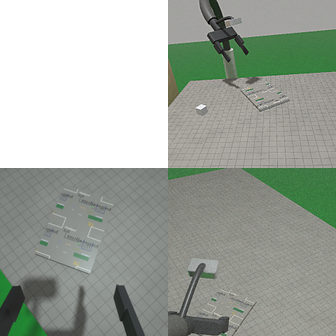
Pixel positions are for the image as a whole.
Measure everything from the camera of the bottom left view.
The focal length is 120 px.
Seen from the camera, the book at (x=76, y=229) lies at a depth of 30.5 cm.
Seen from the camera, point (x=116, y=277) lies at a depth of 29.5 cm.
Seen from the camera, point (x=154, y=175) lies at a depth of 36.8 cm.
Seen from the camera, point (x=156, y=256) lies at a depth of 31.3 cm.
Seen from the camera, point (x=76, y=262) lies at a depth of 28.7 cm.
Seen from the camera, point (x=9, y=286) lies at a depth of 102.2 cm.
